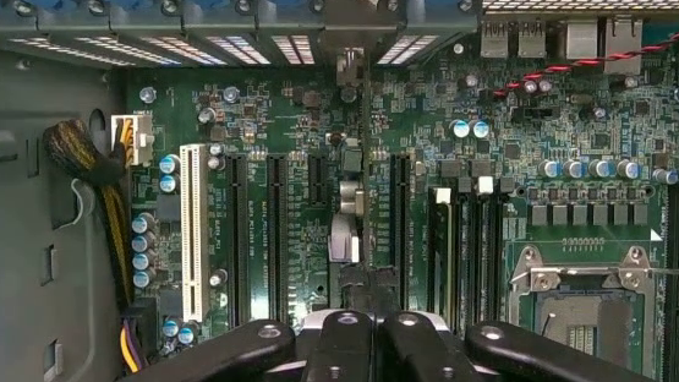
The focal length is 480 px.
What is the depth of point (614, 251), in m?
0.246
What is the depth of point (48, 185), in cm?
18.5
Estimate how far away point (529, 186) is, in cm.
24.4
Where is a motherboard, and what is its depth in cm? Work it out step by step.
Location: (510, 203)
Opposite edges: (131, 189), (668, 213)
Size in the image = sqrt((668 - 131)^2 + (213 - 189)^2) = 538 px
True size: about 27.4 cm
Depth = focal length * true size / size in the image = 480 * 27.4 / 538 = 24.4 cm
